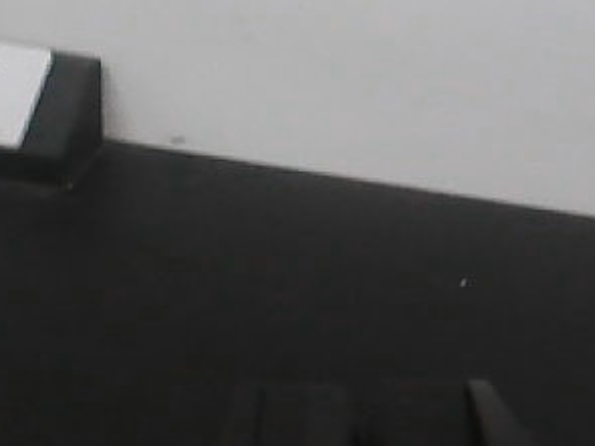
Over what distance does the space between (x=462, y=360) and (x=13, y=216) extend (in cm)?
30.5

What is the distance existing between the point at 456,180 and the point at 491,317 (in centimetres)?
16.6

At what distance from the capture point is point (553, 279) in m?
0.660

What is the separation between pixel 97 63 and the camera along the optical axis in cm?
74.2

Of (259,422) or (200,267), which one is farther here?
(200,267)

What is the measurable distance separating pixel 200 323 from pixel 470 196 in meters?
0.269

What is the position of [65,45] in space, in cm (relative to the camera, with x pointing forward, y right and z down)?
(74.5, -17.0, -13.1)

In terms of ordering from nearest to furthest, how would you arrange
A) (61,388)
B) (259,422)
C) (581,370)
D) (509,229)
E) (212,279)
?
(259,422)
(61,388)
(581,370)
(212,279)
(509,229)

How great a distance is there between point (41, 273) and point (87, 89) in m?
0.176

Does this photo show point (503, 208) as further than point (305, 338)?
Yes

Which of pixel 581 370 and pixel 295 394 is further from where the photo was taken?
pixel 581 370

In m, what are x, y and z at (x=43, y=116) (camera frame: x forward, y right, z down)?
(0.709, -0.177, -0.075)

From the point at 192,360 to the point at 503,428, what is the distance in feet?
1.507

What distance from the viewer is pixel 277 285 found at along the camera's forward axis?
0.623m

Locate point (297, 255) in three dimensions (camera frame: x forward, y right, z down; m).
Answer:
(0.655, 0.000, 0.021)

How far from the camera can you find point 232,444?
0.103 meters

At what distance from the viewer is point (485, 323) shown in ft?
1.990

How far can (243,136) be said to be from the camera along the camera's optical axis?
761 millimetres

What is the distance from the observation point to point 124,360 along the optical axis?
0.546 meters

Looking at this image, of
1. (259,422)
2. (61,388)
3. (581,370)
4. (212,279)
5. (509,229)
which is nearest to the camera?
(259,422)

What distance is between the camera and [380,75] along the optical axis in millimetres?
720

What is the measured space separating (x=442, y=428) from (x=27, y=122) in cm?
64.2

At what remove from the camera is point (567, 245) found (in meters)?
0.702
